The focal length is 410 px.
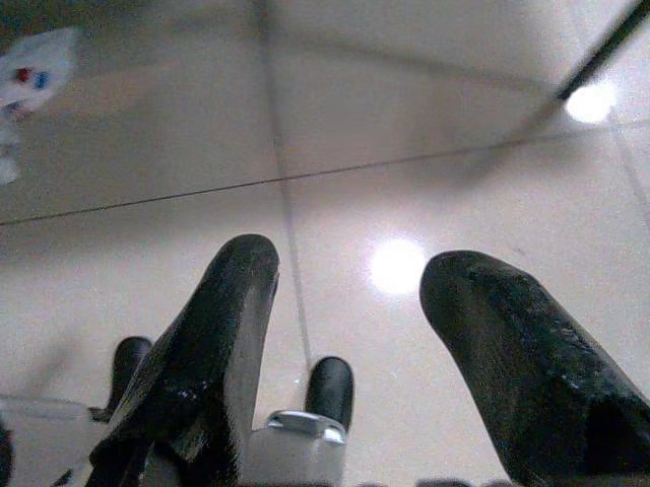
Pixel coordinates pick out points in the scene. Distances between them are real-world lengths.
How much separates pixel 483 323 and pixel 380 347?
0.561 metres

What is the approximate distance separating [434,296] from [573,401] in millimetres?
43

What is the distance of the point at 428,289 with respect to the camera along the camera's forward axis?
101mm

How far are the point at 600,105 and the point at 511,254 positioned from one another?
0.996ft

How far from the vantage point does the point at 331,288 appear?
0.637m

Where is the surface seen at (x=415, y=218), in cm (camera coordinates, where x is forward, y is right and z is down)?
(65.7, 14.4, -3.2)

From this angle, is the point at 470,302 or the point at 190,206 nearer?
the point at 470,302

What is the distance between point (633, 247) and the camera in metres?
0.634

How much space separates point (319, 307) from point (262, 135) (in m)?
0.310

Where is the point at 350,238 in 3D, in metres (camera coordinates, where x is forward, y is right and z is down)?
(0.653, 0.040, 0.000)

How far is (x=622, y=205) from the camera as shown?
0.655 meters

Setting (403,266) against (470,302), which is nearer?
(470,302)

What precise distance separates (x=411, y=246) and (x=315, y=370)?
0.240 m

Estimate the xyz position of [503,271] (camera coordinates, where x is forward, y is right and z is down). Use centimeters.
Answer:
(7.9, 3.4, 0.6)

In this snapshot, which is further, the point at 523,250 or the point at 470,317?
the point at 523,250

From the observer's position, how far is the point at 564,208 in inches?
25.94

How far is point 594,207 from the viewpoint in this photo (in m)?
0.657

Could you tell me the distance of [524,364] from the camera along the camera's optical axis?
0.064 meters

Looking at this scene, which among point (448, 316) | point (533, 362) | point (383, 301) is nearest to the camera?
point (533, 362)

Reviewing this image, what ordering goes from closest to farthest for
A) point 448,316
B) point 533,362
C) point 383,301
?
point 533,362 → point 448,316 → point 383,301

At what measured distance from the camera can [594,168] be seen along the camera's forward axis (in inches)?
26.41

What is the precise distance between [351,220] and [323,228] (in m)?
0.047

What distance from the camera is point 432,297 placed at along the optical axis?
3.93 inches
